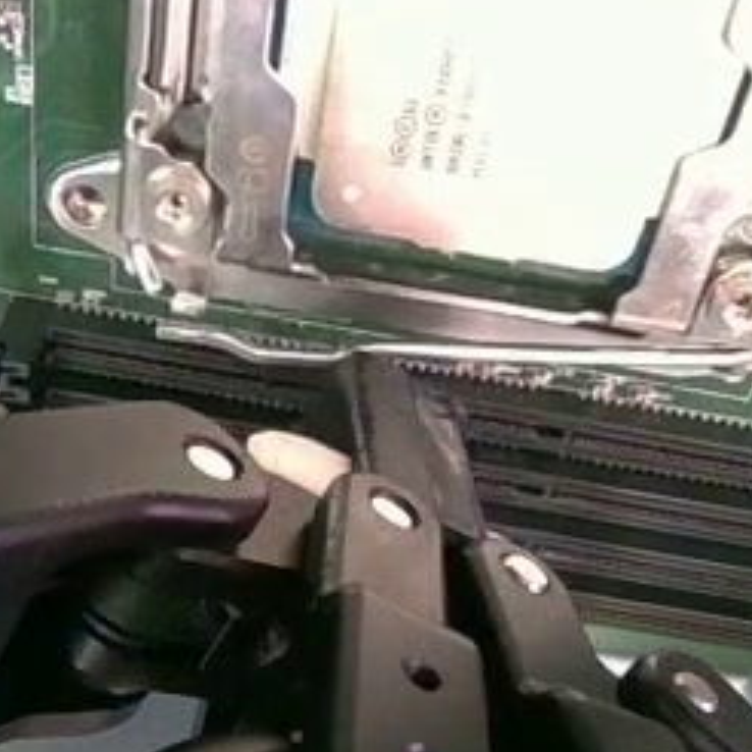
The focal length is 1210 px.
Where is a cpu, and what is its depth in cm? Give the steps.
Pixel: (548, 56)
Edge pixels: (330, 13), (733, 101)
Apparent size = √((733 - 330)² + (101 - 13)²) = 412 px
Physical size ≈ 4.5 cm
Depth = focal length × physical size / apparent size = 1210 × 4.5 / 412 = 13.2 cm
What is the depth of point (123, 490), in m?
0.10
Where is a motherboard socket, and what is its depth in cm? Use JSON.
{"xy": [212, 102], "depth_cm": 13.8}
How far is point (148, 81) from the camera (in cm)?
13.8
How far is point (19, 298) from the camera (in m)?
0.17
